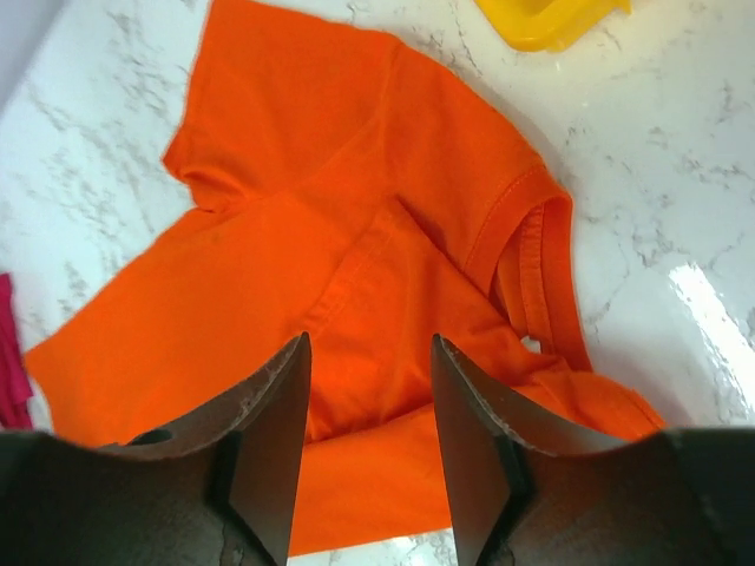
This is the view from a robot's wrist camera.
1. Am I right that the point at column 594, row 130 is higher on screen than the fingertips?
Yes.
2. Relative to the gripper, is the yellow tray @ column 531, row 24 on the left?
No
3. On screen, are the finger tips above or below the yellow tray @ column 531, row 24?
In the picture, the finger tips are below the yellow tray @ column 531, row 24.
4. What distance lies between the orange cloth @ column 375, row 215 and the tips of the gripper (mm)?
Around 159 mm, I'd say.
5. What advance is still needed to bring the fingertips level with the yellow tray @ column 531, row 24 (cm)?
About 12.9 cm along the axis.
